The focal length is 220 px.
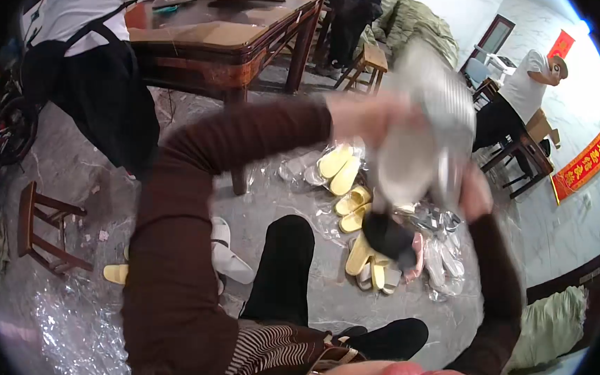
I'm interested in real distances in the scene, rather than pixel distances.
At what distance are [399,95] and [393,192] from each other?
129 millimetres

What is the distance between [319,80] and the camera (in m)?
1.79

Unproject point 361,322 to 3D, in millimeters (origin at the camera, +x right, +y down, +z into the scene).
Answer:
(312, 672, 889)

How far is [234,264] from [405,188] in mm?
788

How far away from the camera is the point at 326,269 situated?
1.00 metres

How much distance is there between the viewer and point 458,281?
989 millimetres

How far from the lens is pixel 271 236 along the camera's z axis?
58.0cm

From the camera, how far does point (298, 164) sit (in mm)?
1157

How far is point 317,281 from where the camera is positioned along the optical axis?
3.127 feet

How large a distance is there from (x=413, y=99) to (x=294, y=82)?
1.43 m

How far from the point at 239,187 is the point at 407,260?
834mm

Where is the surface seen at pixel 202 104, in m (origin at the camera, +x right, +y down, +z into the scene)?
(-0.782, -0.672, 1.513)

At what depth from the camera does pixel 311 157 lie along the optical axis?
3.896ft

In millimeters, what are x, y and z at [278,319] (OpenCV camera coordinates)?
(-51, 309, 435)

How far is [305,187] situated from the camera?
114.7 centimetres

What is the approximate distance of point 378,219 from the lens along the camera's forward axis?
418 millimetres
